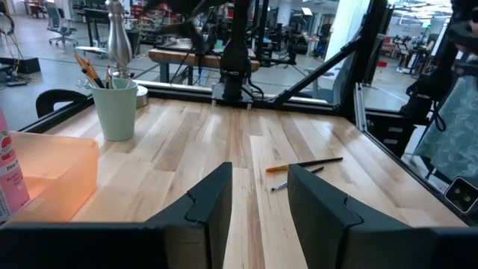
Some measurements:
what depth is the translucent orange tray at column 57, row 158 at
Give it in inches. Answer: 13.5
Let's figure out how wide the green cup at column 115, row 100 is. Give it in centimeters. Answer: 6.9
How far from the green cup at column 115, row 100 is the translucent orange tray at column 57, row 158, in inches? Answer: 5.4
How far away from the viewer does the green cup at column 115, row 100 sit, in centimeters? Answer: 43.5
